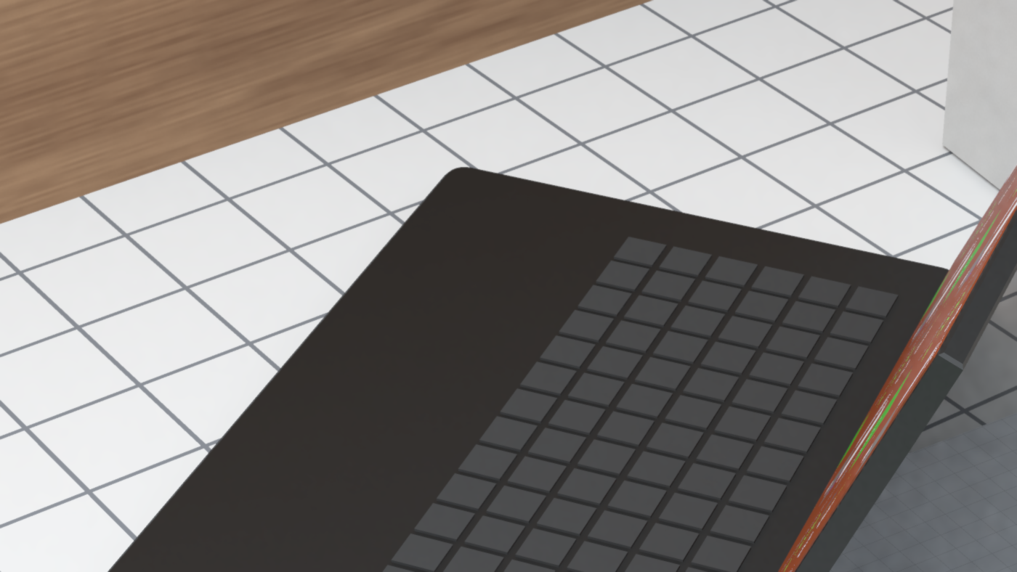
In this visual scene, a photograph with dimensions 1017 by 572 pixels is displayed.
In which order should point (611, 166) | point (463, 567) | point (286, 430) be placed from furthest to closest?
1. point (611, 166)
2. point (286, 430)
3. point (463, 567)

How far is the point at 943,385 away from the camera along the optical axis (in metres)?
0.882

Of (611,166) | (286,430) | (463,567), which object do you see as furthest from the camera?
(611,166)

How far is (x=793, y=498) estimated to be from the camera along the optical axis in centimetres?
112.2

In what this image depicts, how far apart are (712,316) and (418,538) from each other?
0.176m

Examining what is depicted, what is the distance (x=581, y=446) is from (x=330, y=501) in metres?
0.094

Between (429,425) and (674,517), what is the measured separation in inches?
4.08

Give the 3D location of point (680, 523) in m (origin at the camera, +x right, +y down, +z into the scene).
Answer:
(0.060, 0.082, 1.109)

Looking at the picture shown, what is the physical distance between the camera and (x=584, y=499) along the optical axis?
112.1 centimetres

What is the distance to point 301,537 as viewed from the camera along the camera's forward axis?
1105 mm

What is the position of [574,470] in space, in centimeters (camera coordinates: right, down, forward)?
(2.3, 6.5, 113.6)

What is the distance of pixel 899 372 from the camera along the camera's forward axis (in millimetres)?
1079

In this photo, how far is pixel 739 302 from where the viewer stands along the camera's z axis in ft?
4.029

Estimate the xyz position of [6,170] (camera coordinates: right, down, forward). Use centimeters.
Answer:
(-20.3, -4.7, 129.6)

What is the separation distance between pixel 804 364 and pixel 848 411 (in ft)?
0.110

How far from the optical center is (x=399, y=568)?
1.089m

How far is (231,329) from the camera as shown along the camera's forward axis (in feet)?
4.069

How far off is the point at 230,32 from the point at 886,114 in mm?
284

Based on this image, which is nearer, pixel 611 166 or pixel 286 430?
pixel 286 430

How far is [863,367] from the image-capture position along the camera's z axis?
1190 mm

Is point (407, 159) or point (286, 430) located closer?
point (286, 430)

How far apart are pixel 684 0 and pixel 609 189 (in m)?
0.171
